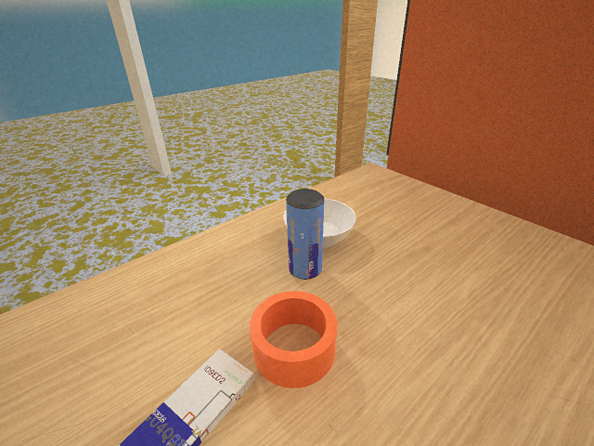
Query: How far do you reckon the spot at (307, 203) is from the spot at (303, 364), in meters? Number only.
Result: 0.199
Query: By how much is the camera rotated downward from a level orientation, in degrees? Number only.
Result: 33
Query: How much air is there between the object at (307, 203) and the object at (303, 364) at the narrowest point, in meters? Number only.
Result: 0.070
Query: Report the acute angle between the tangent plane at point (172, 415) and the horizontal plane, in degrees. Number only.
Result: 0
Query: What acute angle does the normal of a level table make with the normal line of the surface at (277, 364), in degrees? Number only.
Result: 89
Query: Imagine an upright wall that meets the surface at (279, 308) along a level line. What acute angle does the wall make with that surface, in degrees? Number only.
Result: 0
